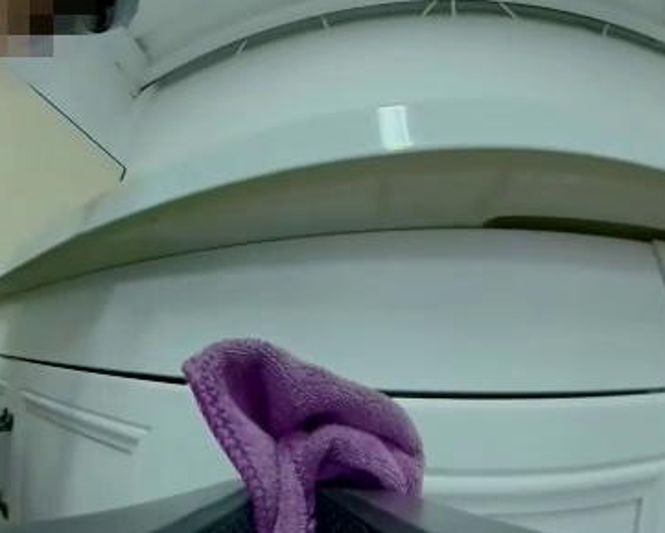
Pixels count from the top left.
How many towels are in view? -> There is one towel in view.
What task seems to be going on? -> The gripper seems to be wiping down the white kitchen surfaces.
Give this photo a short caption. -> Gripper holding a purple cloth
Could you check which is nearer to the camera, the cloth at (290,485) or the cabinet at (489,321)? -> The cloth
